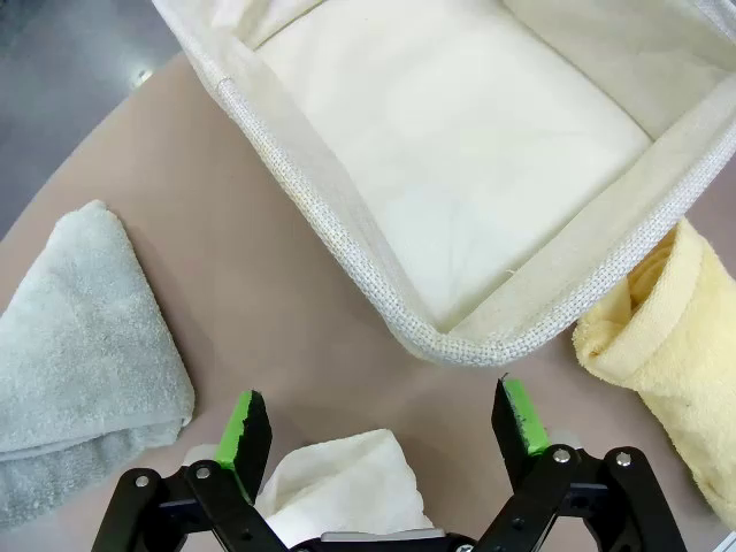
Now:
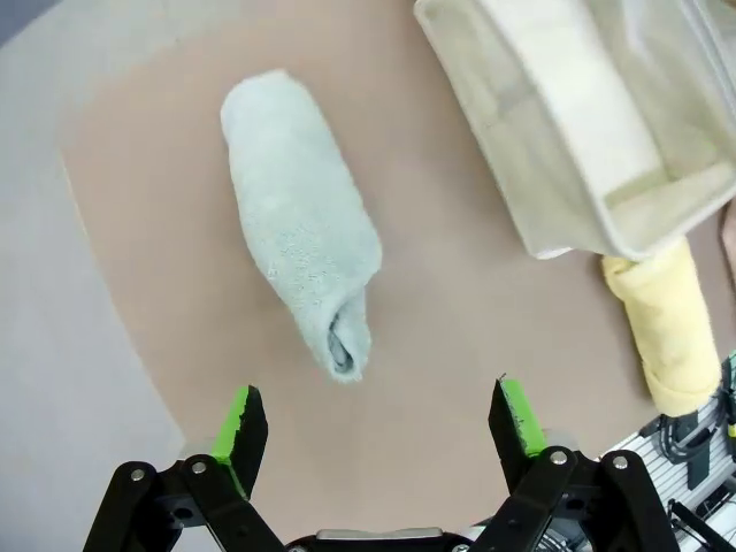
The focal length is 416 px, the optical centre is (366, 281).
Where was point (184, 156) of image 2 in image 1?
hidden
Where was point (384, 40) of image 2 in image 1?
[196, 122]
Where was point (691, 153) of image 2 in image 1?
[679, 99]
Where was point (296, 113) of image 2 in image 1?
[78, 242]
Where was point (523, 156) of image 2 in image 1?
hidden
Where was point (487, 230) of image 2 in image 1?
[357, 335]
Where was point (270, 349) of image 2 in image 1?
hidden
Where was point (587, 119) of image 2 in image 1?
[492, 115]
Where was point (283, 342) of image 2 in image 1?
hidden
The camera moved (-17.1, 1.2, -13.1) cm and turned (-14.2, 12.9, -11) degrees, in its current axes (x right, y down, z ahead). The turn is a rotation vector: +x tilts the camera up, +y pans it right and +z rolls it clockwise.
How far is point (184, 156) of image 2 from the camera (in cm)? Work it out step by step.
Match in image 1: hidden, so can't triangulate
Depth ≈ 34.0 cm
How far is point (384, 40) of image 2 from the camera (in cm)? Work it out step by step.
Match in image 1: (196, 122)
Lens distortion: too large to triangulate
Depth ≈ 34.2 cm
